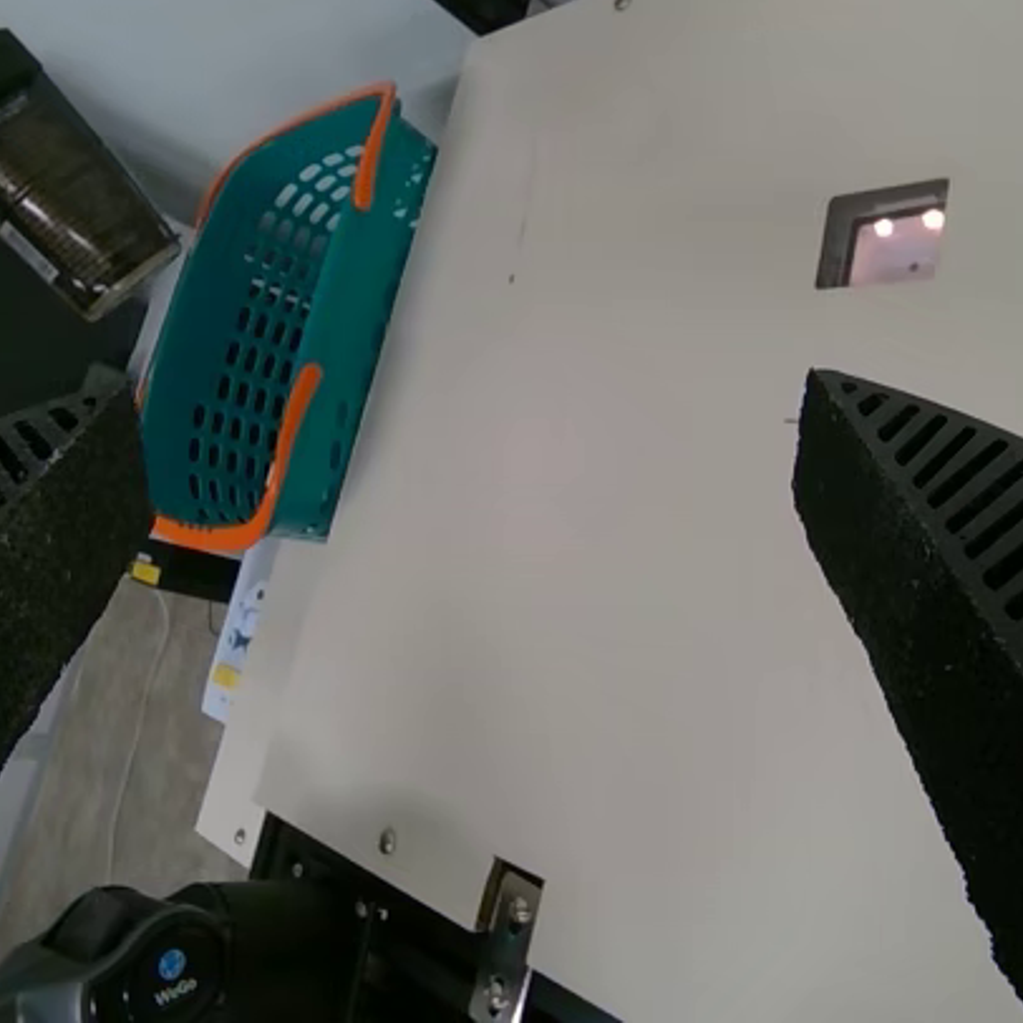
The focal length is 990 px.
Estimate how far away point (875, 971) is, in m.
0.375
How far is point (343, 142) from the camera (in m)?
0.889
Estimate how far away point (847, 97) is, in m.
0.515
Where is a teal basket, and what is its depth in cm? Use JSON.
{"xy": [270, 341], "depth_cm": 94.0}
